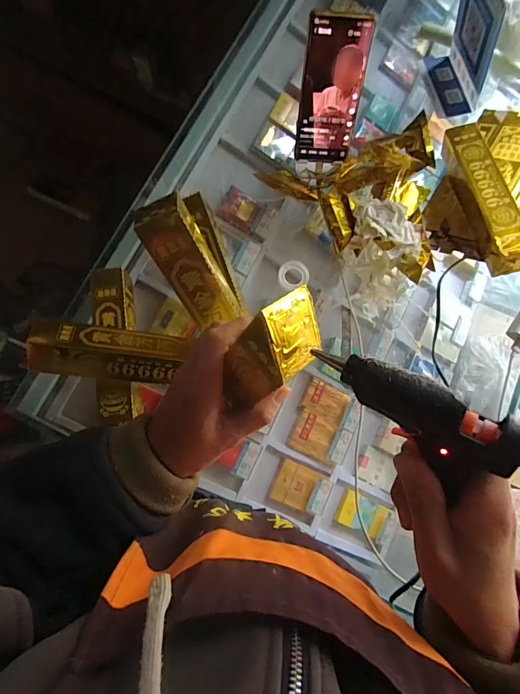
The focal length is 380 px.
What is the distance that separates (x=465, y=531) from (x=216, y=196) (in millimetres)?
529

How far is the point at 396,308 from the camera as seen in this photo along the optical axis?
67.3cm

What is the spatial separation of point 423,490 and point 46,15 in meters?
1.514

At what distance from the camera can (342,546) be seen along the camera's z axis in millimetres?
588

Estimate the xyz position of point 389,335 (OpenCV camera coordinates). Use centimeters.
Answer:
(22.6, -2.0, 66.2)

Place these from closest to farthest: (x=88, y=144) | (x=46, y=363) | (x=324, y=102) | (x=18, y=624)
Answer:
(x=18, y=624) → (x=46, y=363) → (x=324, y=102) → (x=88, y=144)

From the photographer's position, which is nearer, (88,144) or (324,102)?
(324,102)

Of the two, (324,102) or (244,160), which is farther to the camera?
(244,160)

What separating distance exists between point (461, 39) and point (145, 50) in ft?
2.700

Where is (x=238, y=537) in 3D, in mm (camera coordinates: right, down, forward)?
(-15, 134, 264)

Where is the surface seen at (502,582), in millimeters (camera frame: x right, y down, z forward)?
(140, 136, 218)

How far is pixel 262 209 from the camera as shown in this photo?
590 mm

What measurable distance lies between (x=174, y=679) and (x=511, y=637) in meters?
0.201

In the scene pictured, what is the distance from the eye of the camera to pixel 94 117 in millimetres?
1227

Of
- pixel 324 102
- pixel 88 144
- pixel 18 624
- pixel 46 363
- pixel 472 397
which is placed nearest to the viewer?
pixel 18 624

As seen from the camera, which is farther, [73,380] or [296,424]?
[296,424]

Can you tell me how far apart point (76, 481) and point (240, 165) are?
515 millimetres

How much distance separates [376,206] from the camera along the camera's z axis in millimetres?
515

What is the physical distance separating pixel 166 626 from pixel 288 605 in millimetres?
62

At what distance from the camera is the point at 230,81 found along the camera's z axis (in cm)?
61.3

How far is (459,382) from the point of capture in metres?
0.694

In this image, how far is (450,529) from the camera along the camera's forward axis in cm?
21.8

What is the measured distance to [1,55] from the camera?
119.9cm
